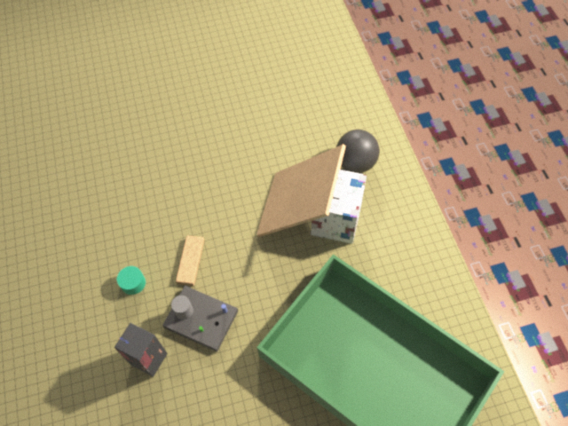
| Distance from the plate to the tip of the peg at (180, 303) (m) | 0.028 |
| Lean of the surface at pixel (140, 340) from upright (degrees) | 90 |
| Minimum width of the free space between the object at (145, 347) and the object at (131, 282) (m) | 0.071 |
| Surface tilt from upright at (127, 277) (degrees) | 90 |
